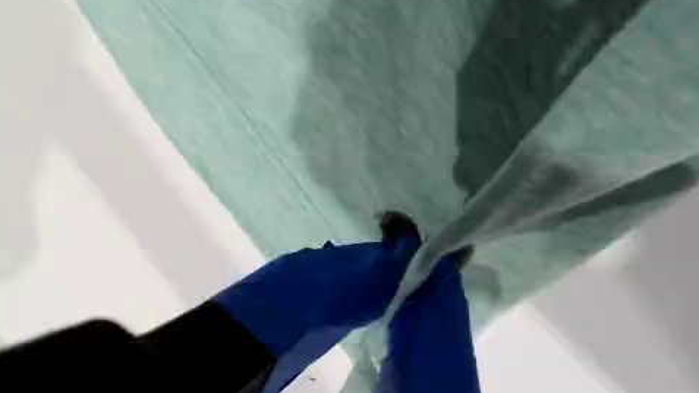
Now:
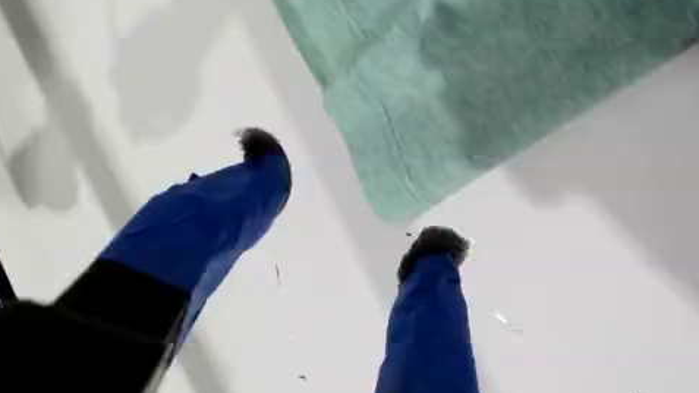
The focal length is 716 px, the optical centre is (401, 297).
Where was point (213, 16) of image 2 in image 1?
[25, 155]
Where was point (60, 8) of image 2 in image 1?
out of view
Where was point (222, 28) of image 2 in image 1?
[38, 167]
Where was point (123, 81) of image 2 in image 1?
out of view
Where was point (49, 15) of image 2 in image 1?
out of view
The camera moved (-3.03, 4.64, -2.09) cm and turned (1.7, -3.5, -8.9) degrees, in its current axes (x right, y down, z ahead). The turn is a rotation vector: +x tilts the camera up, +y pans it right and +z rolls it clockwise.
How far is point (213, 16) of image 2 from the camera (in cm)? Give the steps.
Same point in image 1: (25, 155)
Lens distortion: small
Without the rotation = (25, 155) rotated by (-1.7, 3.5, 8.9) degrees = (105, 130)
Disparity in y = 130 − 16 = 114 px
Pixels from centre = 130 − 297 = -167 px
Depth = (focal length × move down − pixels from centre × move ahead) ÷ disparity = (716 × 4.64 − (-167) × (-2.09)) ÷ 114 = (3322.24 − 349.03) ÷ 114 = 2973.21 ÷ 114 = 26.1 cm
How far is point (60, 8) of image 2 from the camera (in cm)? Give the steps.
Same point in image 1: out of view, so can't triangulate
Estimated depth ≈ 31.4 cm
